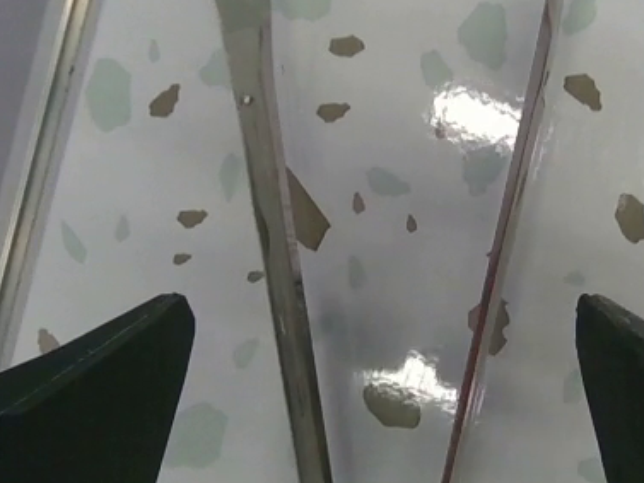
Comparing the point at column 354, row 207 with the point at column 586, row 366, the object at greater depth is the point at column 354, row 207.
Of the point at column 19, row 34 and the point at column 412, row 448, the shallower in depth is the point at column 412, row 448.
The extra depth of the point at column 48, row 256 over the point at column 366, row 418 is 3.8 centimeters.
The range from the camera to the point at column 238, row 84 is 21.4 centimeters.
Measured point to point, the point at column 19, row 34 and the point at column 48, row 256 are 8.7 centimeters apart.
